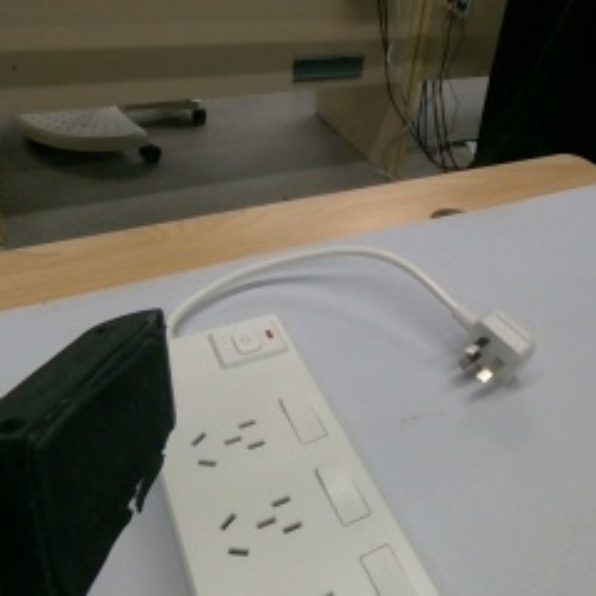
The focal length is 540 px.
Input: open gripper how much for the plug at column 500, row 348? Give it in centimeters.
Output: Roughly 3.6 cm.
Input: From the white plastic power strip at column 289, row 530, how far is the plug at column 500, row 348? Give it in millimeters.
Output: Best guess: 159 mm.
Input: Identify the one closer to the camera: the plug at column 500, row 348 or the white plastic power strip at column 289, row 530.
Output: I'd say the white plastic power strip.
